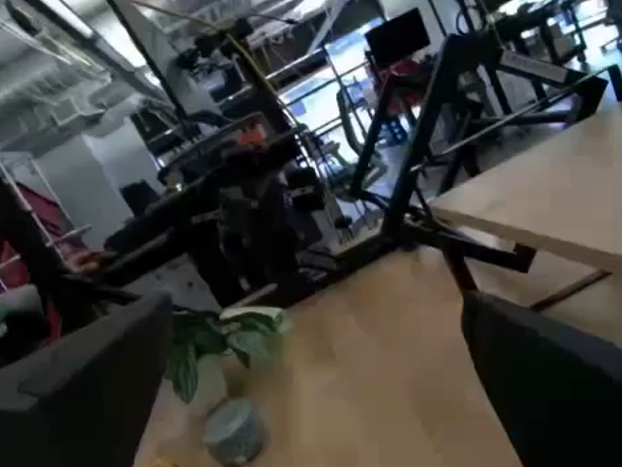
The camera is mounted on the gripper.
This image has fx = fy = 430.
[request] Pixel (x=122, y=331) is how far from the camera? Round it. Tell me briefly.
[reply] 3 in.
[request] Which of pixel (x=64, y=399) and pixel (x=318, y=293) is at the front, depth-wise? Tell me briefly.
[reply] The closer one is pixel (x=64, y=399).
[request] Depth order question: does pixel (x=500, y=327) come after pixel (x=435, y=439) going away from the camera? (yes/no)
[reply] No
